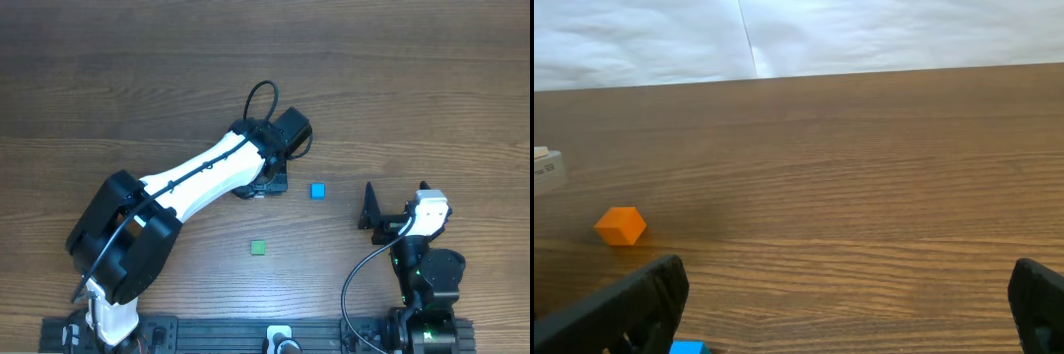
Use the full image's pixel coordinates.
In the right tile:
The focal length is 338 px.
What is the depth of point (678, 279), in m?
0.09
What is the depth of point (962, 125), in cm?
43.8
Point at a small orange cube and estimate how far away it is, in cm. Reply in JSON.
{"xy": [619, 225], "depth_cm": 30.8}
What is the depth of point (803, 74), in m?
0.62
